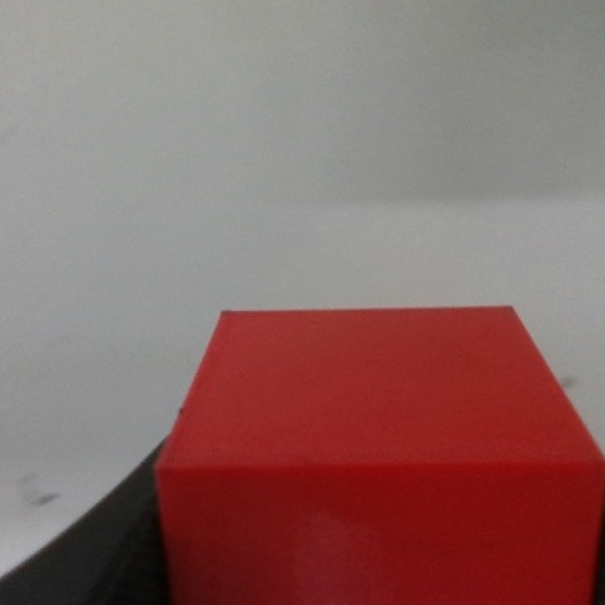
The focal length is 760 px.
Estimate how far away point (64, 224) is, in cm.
19.7
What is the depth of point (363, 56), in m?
0.181
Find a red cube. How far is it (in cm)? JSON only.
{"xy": [382, 452], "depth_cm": 9.0}
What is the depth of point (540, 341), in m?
0.198
